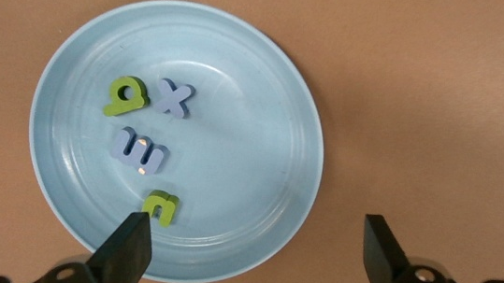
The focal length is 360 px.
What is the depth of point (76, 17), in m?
0.253
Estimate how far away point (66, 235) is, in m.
0.287
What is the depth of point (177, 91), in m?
0.249
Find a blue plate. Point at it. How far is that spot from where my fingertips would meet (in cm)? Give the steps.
Where the fingertips would meet: pixel (257, 234), depth ≈ 16.4 cm
Blue plate: pixel (242, 165), depth ≈ 26.4 cm
Forward = object depth − fingertip depth = 26.4 − 16.4 = 10.0 cm
Right of the fingertips ≈ -1.7 cm
Down from the fingertips ≈ -1.2 cm
Distance = √(forward² + right² + down²) = √(10.0² + (-1.7)² + (-1.2)²) = 10.2 cm
